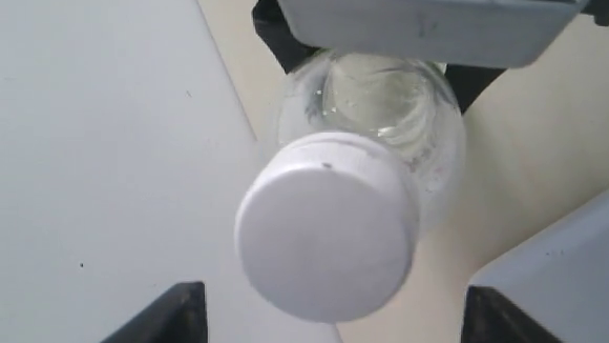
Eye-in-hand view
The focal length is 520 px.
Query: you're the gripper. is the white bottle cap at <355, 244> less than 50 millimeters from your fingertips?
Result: Yes
